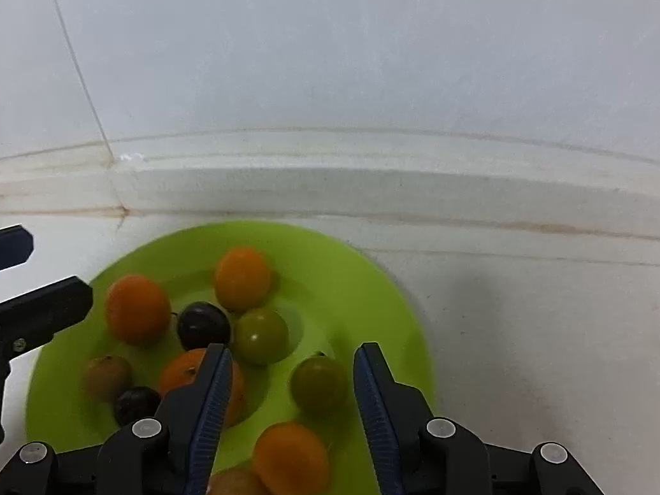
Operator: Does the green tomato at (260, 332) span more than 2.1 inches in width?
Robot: nope
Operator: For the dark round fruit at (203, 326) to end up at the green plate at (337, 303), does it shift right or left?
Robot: right
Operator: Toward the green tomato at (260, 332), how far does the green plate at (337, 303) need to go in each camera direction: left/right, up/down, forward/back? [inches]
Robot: left 1.6 inches, then down 0.4 inches, then back 0.8 inches
